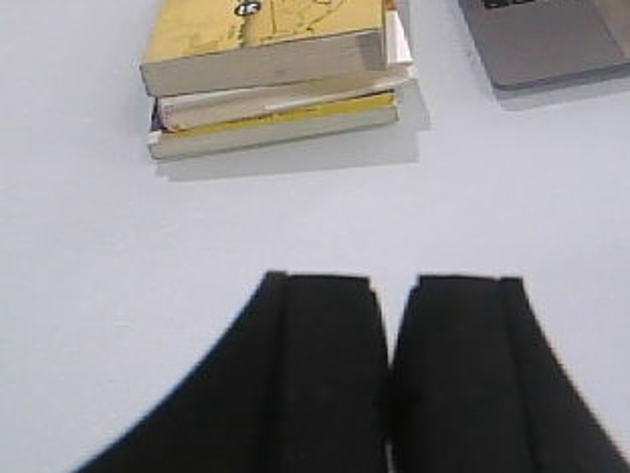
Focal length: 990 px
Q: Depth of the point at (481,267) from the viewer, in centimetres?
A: 50.6 cm
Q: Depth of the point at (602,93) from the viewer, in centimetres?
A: 59.0 cm
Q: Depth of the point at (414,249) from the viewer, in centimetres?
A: 52.2 cm
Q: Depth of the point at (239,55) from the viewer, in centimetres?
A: 57.7 cm
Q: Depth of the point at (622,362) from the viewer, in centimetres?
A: 44.7 cm
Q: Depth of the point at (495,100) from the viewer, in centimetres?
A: 60.4 cm
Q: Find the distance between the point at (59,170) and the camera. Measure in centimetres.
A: 62.7 cm
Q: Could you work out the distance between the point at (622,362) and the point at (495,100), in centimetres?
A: 21.3 cm
